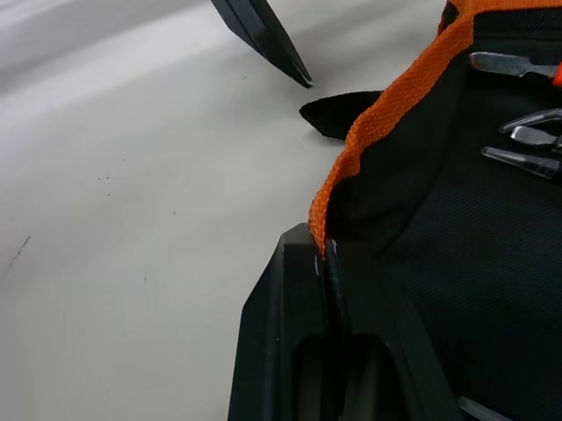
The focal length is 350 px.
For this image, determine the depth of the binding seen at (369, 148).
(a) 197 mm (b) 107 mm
b
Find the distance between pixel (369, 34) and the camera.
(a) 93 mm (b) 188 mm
b
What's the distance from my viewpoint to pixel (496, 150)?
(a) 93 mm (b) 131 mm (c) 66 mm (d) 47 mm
b
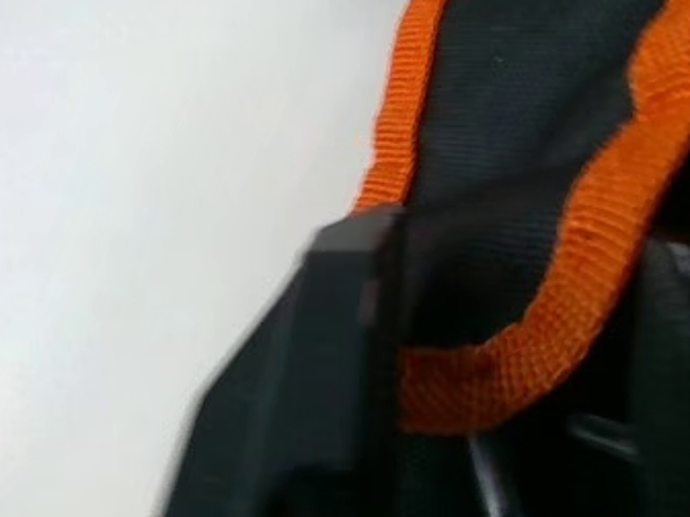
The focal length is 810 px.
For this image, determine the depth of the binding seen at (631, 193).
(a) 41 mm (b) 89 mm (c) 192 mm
b
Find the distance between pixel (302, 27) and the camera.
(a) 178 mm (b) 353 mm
a
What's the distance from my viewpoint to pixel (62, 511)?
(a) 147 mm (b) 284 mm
a
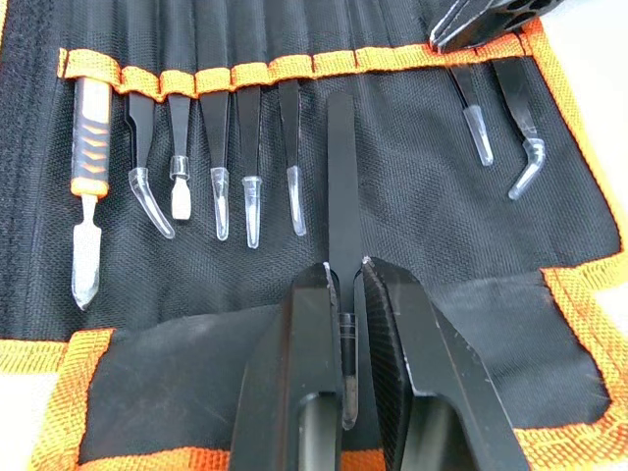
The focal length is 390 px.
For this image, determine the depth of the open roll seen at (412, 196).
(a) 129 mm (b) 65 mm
a
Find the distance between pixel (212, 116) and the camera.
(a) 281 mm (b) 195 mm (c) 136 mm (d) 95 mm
c
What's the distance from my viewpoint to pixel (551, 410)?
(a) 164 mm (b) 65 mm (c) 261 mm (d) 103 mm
d
